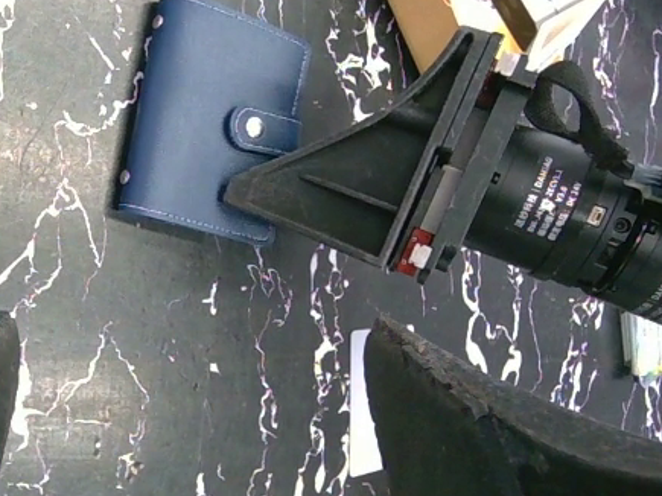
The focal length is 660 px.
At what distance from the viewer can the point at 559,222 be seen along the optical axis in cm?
27.6

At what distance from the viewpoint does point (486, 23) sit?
460 mm

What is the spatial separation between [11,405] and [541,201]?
212 mm

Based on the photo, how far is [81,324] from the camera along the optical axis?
10.85 inches

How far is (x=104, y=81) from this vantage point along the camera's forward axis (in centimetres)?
28.1

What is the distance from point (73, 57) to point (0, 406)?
0.629 feet

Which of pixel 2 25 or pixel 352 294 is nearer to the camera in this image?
pixel 2 25

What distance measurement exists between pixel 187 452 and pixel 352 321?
0.125 metres

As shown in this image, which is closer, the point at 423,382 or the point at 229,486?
the point at 423,382

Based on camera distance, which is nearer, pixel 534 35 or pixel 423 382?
pixel 423 382

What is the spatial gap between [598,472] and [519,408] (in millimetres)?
29

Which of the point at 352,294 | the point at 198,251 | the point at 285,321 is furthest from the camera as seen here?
the point at 352,294

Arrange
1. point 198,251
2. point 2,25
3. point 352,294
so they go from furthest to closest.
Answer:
point 352,294, point 198,251, point 2,25

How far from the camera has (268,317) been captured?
0.347 meters

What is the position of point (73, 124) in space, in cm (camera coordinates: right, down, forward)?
(-11.2, -5.4, 27.2)

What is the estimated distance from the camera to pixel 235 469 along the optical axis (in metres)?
0.334

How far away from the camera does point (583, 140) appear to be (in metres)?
0.283

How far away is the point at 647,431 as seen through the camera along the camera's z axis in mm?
641

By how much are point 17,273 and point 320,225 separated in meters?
0.130

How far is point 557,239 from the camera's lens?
0.279 metres

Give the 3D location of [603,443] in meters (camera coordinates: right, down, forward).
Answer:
(0.032, 0.023, 0.085)

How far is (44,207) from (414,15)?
0.791ft

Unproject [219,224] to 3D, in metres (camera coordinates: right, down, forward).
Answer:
(-0.052, -0.011, 0.301)
